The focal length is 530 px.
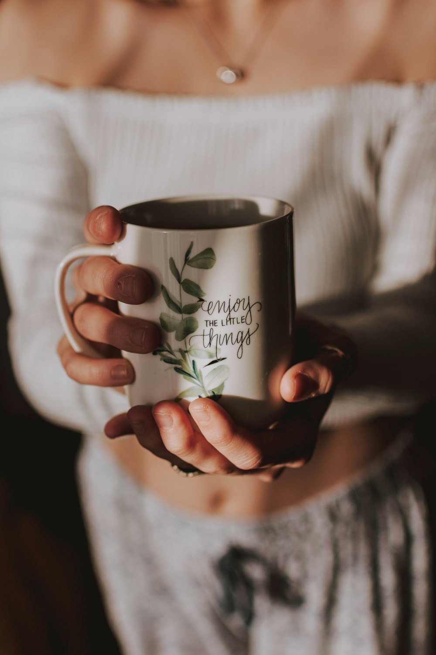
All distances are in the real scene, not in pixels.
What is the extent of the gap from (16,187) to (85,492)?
0.52m

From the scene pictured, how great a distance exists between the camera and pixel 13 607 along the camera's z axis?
109 cm

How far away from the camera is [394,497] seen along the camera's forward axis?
2.62 ft

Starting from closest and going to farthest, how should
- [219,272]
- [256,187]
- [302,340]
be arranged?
[219,272] → [302,340] → [256,187]

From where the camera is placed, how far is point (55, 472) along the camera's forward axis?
4.95 ft

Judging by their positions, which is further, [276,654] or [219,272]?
[276,654]

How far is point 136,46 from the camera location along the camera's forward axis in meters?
0.78

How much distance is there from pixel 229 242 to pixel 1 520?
3.70 ft

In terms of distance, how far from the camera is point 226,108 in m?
0.75

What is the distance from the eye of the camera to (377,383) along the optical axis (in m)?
0.66

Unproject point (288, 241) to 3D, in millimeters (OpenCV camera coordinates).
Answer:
(51, -62, 384)

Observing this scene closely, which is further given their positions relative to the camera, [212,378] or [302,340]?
[302,340]

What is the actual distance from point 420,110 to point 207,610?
0.79 metres

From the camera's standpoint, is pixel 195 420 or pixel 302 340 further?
pixel 302 340

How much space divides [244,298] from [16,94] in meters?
0.58

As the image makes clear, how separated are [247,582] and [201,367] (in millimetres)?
524

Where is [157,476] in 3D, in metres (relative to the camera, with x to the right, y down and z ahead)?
(-0.09, 0.22, 0.79)

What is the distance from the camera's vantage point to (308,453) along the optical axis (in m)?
0.50

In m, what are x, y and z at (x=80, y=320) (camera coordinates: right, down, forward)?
(-0.12, -0.01, 0.45)

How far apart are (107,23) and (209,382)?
0.65m

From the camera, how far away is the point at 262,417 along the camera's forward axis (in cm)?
41

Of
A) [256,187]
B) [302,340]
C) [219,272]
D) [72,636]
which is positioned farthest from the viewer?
[72,636]

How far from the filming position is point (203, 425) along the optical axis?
1.24 feet
